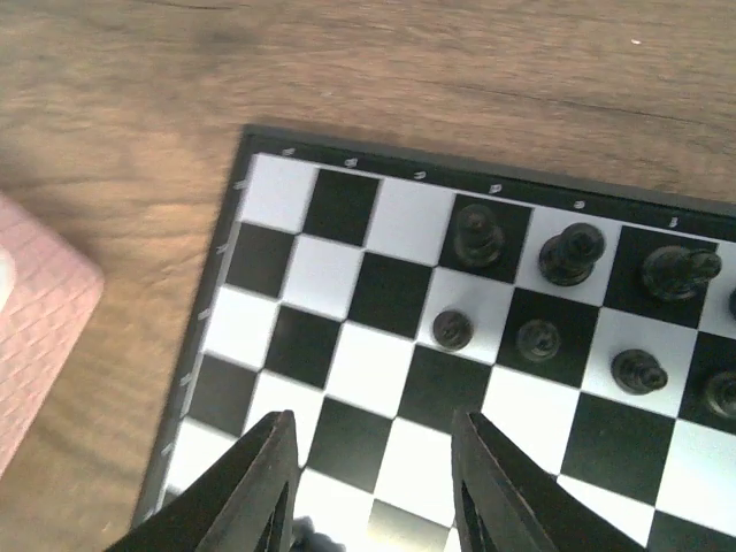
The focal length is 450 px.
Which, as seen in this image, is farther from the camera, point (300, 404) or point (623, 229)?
point (300, 404)

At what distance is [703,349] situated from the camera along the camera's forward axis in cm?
15.4

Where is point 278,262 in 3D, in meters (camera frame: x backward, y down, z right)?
(-0.203, -0.006, -0.039)

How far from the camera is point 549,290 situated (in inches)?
6.69

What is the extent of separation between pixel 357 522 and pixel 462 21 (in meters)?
0.227

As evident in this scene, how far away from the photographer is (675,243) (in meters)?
0.160

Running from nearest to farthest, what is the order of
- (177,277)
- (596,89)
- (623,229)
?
(623,229)
(596,89)
(177,277)

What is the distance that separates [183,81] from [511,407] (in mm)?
239

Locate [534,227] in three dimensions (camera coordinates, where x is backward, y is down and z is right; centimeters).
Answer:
(-17.4, -1.9, 6.5)

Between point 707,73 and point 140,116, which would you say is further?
point 140,116

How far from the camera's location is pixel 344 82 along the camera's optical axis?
0.223m

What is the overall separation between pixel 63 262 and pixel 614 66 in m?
0.280

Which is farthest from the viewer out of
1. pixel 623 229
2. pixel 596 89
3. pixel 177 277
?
pixel 177 277

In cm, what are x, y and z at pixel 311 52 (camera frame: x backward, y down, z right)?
(-23.1, -11.6, -2.8)

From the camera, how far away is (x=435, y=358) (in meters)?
0.179

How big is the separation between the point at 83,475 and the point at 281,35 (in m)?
0.259

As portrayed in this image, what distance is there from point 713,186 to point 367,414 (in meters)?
0.164

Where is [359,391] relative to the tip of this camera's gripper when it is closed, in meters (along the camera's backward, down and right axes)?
(-0.091, 0.014, -0.004)

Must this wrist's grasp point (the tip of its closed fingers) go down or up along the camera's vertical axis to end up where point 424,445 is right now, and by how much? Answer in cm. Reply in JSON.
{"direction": "down", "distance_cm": 3.2}

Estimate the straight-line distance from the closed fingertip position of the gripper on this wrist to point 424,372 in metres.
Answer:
0.087

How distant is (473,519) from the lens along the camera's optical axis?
0.278 feet

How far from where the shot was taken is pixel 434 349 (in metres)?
0.180

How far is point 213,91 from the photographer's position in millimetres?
245

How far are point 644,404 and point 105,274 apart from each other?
0.875ft

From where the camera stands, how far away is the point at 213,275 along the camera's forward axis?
0.697 ft

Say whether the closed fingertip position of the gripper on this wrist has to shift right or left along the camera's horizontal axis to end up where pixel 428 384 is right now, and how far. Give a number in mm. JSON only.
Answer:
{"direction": "right", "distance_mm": 23}

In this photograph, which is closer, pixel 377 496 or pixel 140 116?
pixel 377 496
